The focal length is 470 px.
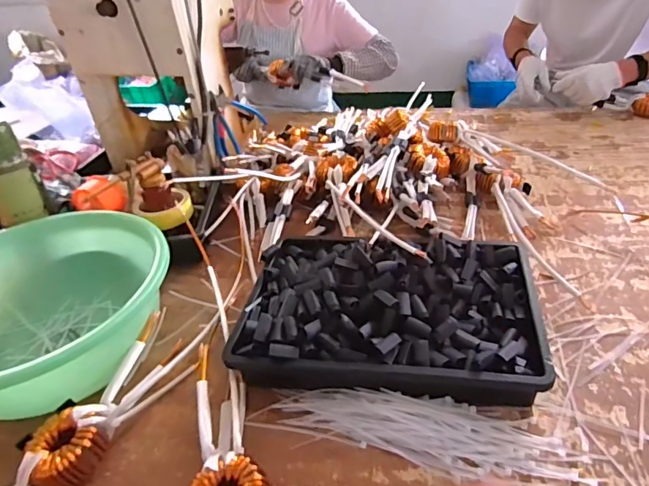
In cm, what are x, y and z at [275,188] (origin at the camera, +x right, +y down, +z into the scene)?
(-8.9, -10.4, 89.6)

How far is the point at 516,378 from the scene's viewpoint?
0.488 metres

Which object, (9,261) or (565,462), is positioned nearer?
(565,462)

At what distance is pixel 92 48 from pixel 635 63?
1.133 metres

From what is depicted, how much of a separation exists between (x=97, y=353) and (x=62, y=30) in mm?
580

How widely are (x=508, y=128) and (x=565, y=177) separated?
0.242m

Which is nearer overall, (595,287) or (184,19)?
(595,287)

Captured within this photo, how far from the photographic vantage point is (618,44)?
1.141 m

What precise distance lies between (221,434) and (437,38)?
2.586 meters

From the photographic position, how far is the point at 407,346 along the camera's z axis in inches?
20.62

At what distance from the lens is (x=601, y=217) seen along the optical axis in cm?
76.5

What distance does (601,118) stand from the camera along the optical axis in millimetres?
1054

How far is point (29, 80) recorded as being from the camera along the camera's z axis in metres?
1.095

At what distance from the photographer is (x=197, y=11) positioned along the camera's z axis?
0.829 m

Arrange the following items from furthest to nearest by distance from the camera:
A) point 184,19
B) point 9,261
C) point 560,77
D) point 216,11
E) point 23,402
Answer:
point 560,77, point 216,11, point 184,19, point 9,261, point 23,402

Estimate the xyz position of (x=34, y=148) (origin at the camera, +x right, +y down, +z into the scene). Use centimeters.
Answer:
(-57.9, -19.3, 99.9)

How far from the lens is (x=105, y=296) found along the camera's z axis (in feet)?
2.483

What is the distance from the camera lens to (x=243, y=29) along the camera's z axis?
1344 mm

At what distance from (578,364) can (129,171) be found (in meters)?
0.699

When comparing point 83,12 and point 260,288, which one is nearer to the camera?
point 260,288

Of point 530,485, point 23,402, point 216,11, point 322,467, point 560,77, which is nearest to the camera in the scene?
point 530,485

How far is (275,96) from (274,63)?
0.586 feet

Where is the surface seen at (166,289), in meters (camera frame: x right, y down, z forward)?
(-0.239, 0.069, 0.753)
